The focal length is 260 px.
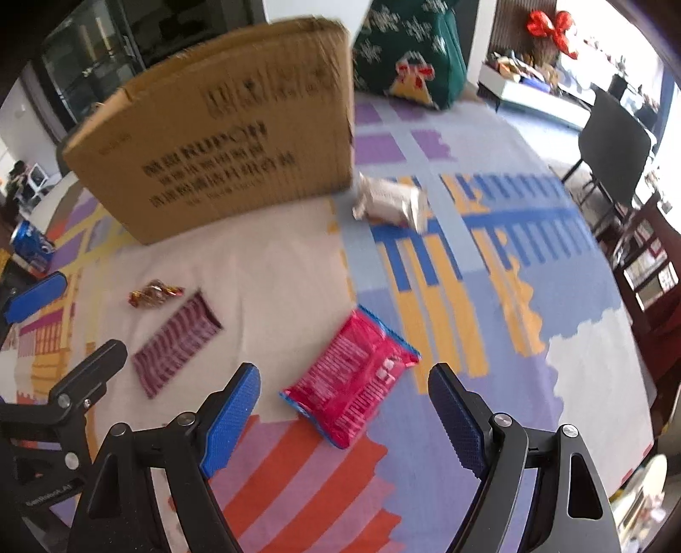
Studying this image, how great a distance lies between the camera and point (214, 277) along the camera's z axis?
20.5 cm

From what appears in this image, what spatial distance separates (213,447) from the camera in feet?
0.208

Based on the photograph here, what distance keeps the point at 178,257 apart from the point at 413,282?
216mm

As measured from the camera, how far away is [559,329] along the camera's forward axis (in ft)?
0.563

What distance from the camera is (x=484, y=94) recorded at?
1.615m

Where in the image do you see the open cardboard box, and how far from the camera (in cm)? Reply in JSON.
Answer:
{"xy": [230, 136], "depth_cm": 14.7}

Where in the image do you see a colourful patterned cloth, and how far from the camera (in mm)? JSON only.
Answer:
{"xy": [490, 277], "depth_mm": 195}

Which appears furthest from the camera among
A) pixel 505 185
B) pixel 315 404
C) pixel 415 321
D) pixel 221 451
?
pixel 505 185

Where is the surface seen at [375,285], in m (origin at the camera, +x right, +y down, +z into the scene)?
(0.023, -0.006, 0.196)

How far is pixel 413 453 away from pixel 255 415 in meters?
0.111

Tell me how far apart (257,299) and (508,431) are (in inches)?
7.21

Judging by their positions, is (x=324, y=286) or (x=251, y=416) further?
(x=324, y=286)

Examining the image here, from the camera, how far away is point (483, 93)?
1.627 m

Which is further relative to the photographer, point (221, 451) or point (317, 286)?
point (317, 286)

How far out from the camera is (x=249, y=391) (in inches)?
4.08

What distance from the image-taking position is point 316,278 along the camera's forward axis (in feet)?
0.658

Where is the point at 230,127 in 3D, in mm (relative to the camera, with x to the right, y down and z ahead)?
(-78, -113, 140)

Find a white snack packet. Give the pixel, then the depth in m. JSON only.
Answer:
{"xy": [390, 201], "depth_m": 0.196}

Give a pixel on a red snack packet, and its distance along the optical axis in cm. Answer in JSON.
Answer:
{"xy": [351, 385], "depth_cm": 15.3}

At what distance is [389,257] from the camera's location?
0.671ft

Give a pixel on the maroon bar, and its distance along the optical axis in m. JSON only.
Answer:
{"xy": [177, 340], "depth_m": 0.176}

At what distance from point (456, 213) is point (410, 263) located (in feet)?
0.244
